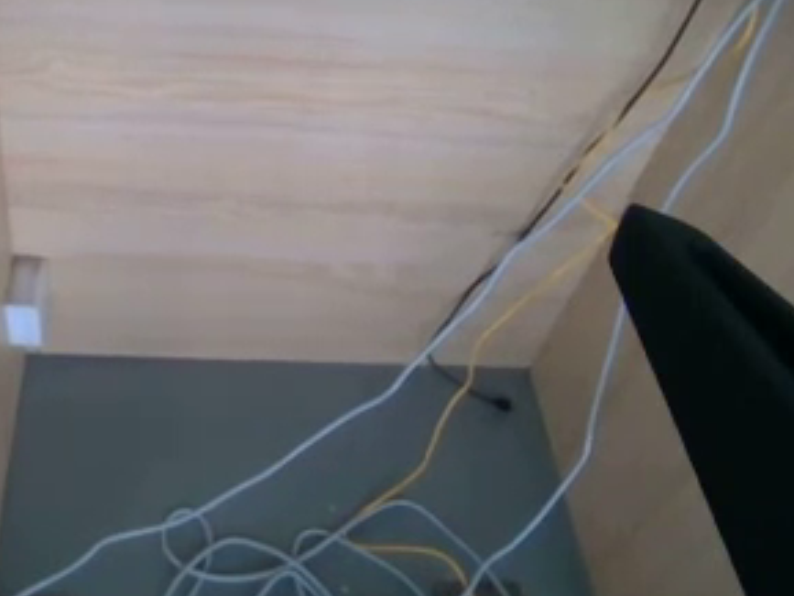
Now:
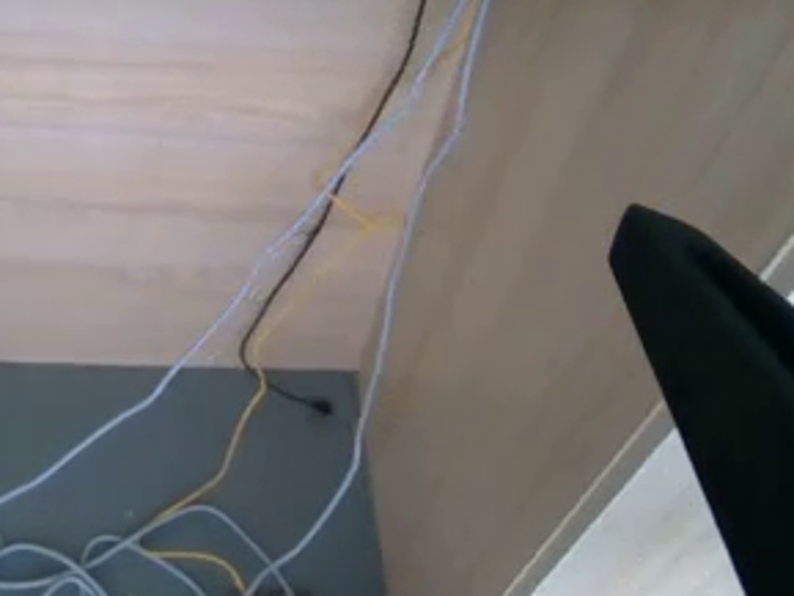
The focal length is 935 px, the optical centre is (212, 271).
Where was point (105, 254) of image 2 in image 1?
[314, 252]
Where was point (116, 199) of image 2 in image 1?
[339, 197]
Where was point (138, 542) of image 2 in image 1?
[346, 536]
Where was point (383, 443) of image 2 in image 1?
[581, 438]
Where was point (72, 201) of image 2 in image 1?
[295, 200]
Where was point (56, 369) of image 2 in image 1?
[238, 365]
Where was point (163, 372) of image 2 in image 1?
[344, 368]
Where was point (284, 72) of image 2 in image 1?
[536, 74]
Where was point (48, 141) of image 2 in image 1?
[286, 141]
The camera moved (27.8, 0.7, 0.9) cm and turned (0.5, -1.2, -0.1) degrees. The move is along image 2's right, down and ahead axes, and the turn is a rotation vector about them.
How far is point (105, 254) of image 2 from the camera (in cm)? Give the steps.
Match in image 1: (314, 252)
Lens distortion: small
Without the rotation = (314, 252) rotated by (-0.5, 1.2, 0.1) degrees = (334, 260)
Disparity in x = 334 - 105 = 229 px
Pixels from centre = 334 - 212 = 122 px
Depth = (focal length * move right - pixels from centre * move ahead) / disparity = (935 * 27.8 - 122 * 0.9) / 229 = (25993 - 109.8) / 229 = 25883.2 / 229 = 113.0 cm
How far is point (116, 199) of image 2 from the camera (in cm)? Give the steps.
Match in image 1: (339, 197)
Lens distortion: small
Without the rotation = (339, 197) rotated by (-0.5, 1.2, 0.1) degrees = (359, 205)
Disparity in x = 359 - 116 = 243 px
Pixels from centre = 359 - 212 = 147 px
Depth = (focal length * move right - pixels from centre * move ahead) / disparity = (935 * 27.8 - 147 * 0.9) / 243 = (25993 - 132.3) / 243 = 25860.7 / 243 = 106.4 cm
